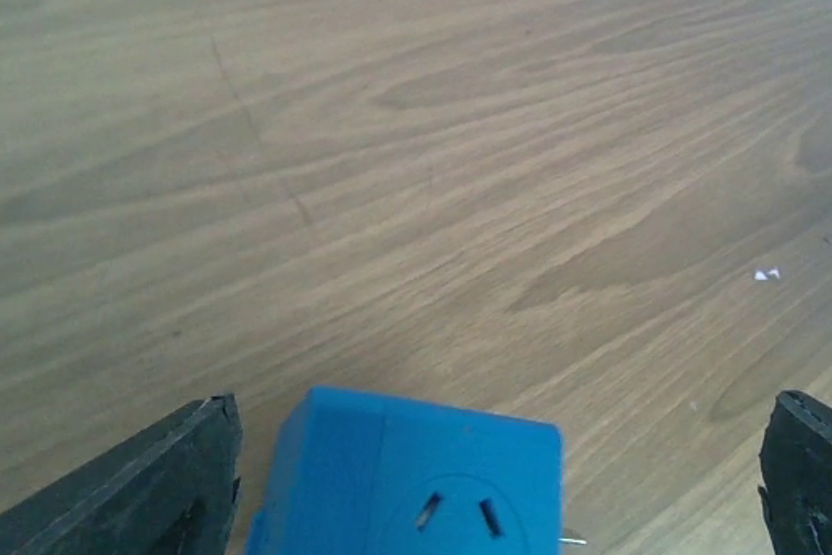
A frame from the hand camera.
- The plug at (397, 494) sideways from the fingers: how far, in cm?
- left by 2.0 cm
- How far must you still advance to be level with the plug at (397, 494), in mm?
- 18 mm
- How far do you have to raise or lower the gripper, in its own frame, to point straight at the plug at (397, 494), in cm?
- down by 3.3 cm
